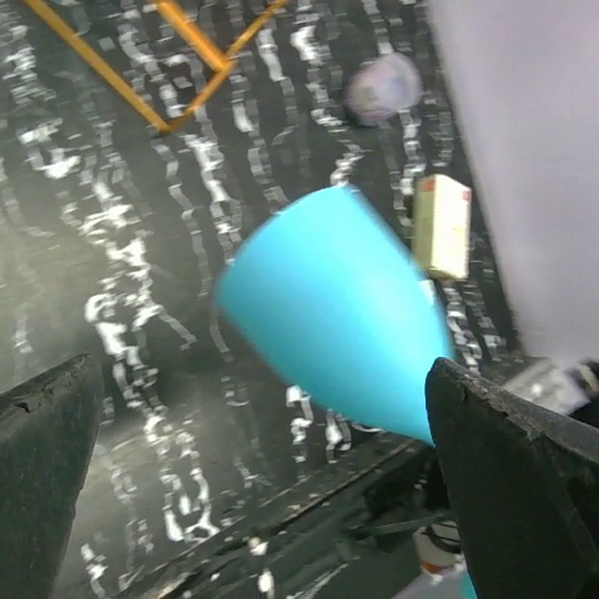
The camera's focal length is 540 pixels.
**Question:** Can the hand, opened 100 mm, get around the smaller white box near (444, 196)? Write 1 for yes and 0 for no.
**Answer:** 1

